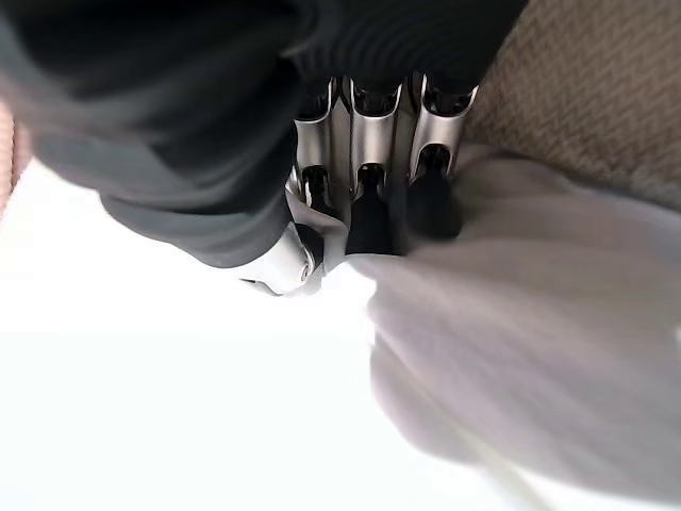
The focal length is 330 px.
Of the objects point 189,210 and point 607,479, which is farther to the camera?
point 607,479

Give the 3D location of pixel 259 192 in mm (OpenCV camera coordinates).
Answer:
(-15, -18, 75)

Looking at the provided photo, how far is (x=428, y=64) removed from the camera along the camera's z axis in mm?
70

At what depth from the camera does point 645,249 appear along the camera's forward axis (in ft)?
0.381

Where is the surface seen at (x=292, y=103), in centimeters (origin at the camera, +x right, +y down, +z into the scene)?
(-0.6, -3.3, 6.5)

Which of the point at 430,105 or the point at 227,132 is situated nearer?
the point at 227,132

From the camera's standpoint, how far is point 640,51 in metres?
0.110

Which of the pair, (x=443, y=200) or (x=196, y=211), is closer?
(x=196, y=211)

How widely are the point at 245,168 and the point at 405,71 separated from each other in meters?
0.040

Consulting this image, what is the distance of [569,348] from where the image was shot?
0.112 m

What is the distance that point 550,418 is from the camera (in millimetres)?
111

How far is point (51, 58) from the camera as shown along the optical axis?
39 mm

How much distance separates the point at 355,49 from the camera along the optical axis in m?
0.063

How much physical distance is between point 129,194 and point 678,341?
6.29 inches

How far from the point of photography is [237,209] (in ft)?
0.248

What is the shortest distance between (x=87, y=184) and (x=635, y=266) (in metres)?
0.161

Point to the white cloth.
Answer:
[533, 351]

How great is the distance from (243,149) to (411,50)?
38 mm
